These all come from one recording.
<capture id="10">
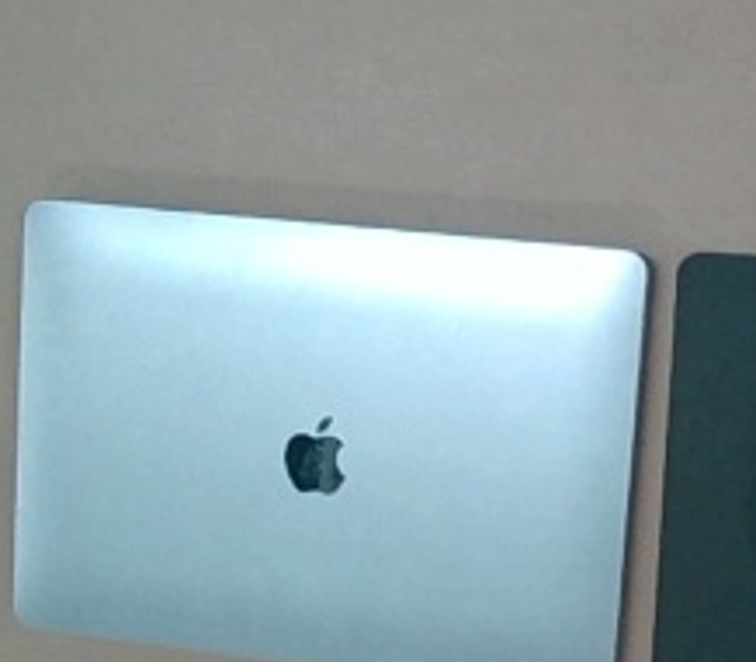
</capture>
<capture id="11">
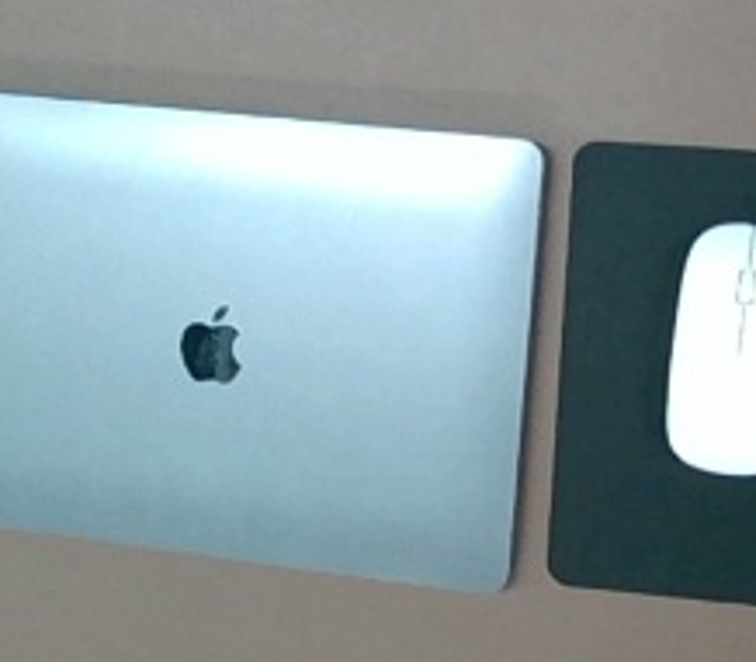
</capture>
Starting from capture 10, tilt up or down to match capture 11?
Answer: down
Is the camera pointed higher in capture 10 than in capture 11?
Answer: yes
